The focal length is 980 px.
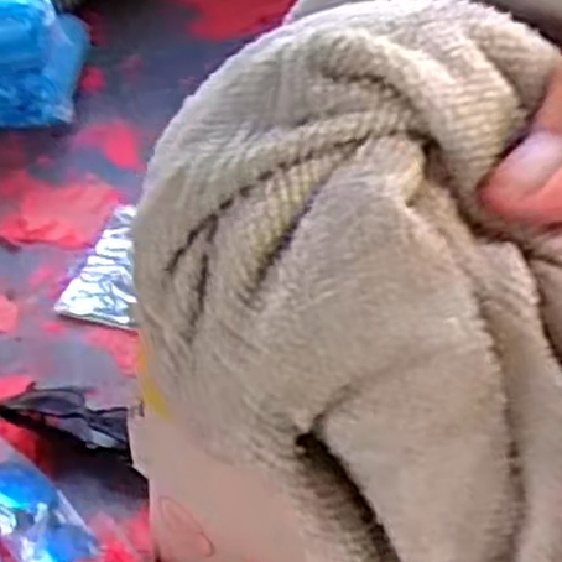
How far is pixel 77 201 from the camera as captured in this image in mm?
995

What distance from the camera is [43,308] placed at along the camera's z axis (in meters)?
0.890

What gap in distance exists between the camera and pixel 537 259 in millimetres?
153

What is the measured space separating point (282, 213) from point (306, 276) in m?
0.012

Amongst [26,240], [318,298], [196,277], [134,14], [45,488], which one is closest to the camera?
[318,298]

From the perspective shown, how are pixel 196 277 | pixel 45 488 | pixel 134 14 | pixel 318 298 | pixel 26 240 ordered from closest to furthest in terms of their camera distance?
1. pixel 318 298
2. pixel 196 277
3. pixel 45 488
4. pixel 26 240
5. pixel 134 14

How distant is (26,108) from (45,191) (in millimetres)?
125

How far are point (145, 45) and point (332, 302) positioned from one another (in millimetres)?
1093

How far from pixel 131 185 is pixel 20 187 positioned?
118 millimetres

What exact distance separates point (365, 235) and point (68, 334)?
761 mm

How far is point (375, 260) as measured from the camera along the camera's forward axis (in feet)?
0.438

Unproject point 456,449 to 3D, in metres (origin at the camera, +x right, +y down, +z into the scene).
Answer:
(0.024, 0.023, 0.135)

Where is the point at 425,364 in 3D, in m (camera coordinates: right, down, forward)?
(0.019, 0.011, 0.131)

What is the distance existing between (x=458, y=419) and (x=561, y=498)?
0.023 m

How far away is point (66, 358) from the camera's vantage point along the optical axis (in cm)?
85.0

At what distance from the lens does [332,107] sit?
148 millimetres

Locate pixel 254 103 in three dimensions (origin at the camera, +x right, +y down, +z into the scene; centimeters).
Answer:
(-0.4, -2.8, 15.4)

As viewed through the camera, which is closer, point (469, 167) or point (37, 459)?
point (469, 167)

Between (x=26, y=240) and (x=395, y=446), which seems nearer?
(x=395, y=446)

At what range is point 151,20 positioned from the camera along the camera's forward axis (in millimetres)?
1181

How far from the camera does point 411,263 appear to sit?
0.440 ft

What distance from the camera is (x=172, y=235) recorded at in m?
0.154

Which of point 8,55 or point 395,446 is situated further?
point 8,55
